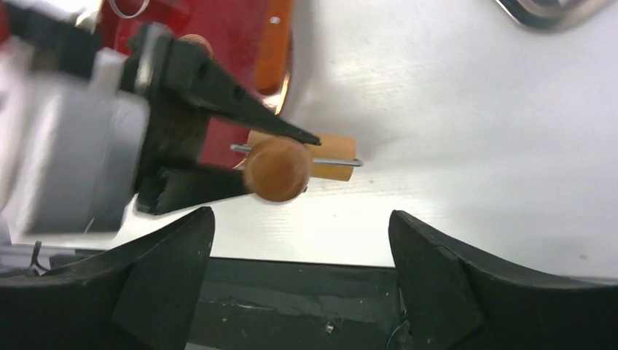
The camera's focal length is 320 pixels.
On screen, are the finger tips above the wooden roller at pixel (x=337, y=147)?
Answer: no
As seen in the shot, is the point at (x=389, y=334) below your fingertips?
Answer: yes
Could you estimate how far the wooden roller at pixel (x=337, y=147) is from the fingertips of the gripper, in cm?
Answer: 10.3 cm
